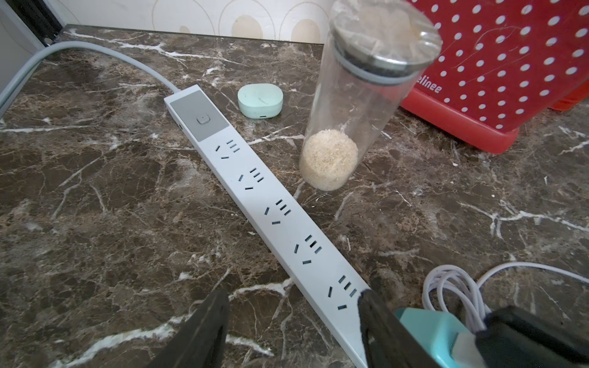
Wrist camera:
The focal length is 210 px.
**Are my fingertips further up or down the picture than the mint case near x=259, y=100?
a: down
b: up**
a

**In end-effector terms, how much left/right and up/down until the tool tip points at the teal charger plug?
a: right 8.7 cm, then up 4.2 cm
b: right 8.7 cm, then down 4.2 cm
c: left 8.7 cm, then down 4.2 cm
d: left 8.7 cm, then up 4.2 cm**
b

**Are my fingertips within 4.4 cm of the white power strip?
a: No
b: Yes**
a

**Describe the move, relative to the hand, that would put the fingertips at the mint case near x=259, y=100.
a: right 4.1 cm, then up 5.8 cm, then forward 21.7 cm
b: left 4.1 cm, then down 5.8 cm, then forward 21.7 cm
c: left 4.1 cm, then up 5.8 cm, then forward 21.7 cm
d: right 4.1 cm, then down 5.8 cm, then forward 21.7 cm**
c

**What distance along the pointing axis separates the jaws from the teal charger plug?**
0.9 cm

